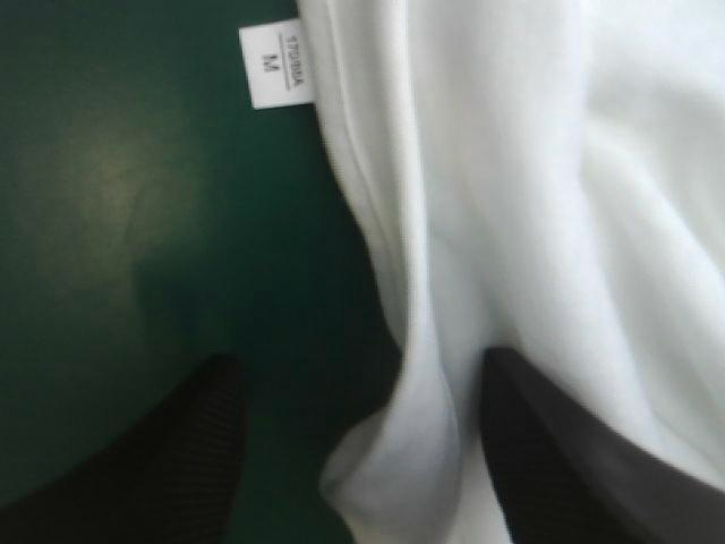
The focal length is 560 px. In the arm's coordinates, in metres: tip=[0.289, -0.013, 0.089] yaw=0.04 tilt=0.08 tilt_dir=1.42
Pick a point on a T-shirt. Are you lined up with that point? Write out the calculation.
T-shirt: pixel (544, 204)
Going straight down, the gripper lands at: (364, 376)
Offset right in the image ≈ 0.035 m
Offset up in the image ≈ 0.041 m
Image right, in the arm's axes = (cos(yaw), sin(yaw)) = (cos(0.04), sin(0.04)) = (0.999, 0.040)
Image up, in the arm's axes = (-sin(yaw), cos(yaw)) = (-0.040, 0.999)
Move = offset right × image right + offset up × image up = 0.035 × (0.999, 0.040) + 0.041 × (-0.040, 0.999) = (0.033, 0.042) m
Goal = tip + move = (0.289, -0.013) + (0.033, 0.042) = (0.322, 0.029) m
Distance to move = √(0.033² + 0.042²) = 0.053 m
Lined up (within 0.02 m)? 0.053 ≥ 0.02, so no
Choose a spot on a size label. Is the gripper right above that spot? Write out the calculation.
Size label: pixel (274, 67)
Going straight down, the gripper lands at: (364, 376)
Offset right in the image ≈ -0.015 m
Offset up in the image ≈ 0.067 m
Image right, in the arm's axes = (cos(yaw), sin(yaw)) = (cos(0.04), sin(0.04)) = (0.999, 0.040)
Image up, in the arm's axes = (-sin(yaw), cos(yaw)) = (-0.040, 0.999)
Move = offset right × image right + offset up × image up = -0.015 × (0.999, 0.040) + 0.067 × (-0.040, 0.999) = (-0.018, 0.066) m
Goal = tip + move = (0.289, -0.013) + (-0.018, 0.066) = (0.271, 0.053) m
Distance to move = √((-0.018)² + 0.066²) = 0.068 m
Lined up (within 0.02 m)? 0.068 ≥ 0.02, so no
